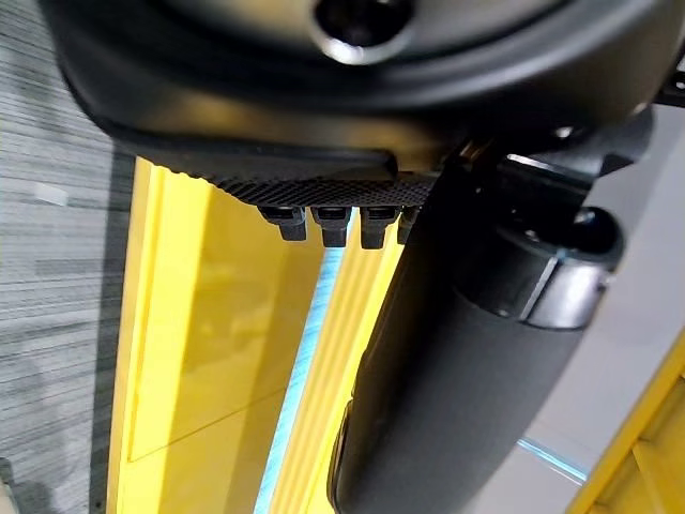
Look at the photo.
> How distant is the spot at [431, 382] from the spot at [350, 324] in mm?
Roughly 259 millimetres.
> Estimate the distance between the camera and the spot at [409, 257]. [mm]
That's 62 millimetres.
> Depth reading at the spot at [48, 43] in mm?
Looks like 486 millimetres.
